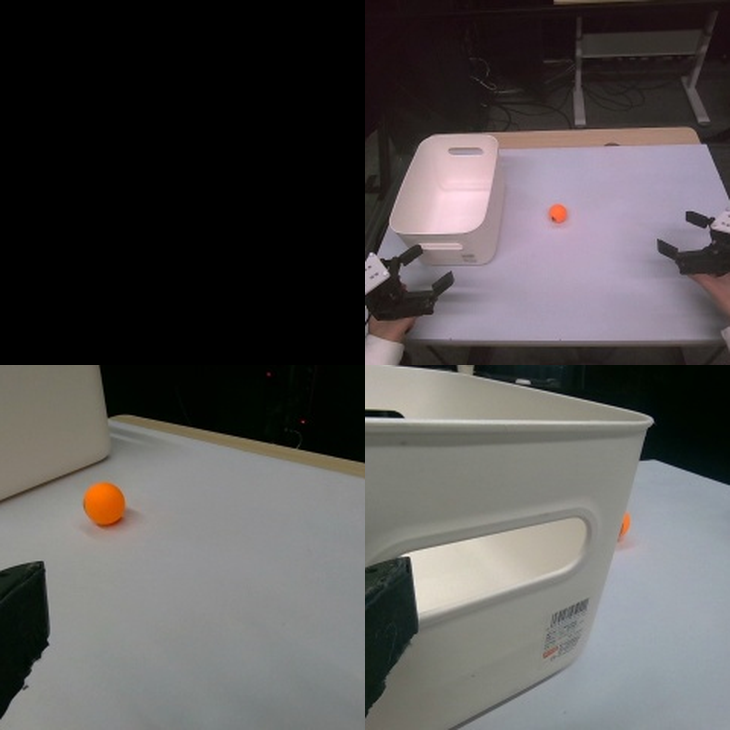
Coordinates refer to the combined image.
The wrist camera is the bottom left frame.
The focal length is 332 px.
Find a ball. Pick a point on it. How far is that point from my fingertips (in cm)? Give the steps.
Where the fingertips would meet: at (200, 566), depth ~ 11.2 cm
Ball: at (104, 504), depth ~ 30.6 cm
Ahead = object depth - fingertip depth = 30.6 - 11.2 = 19.4 cm
Right of the fingertips ~ -7.4 cm
Down from the fingertips ~ -4.7 cm
Distance = sqrt(ahead**2 + right**2 + down**2) = sqrt(19.4**2 + (-7.4)**2 + (-4.7)**2) = 21.3 cm
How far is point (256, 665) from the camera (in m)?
0.186
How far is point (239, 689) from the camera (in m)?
0.176
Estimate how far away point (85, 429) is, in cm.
42.1
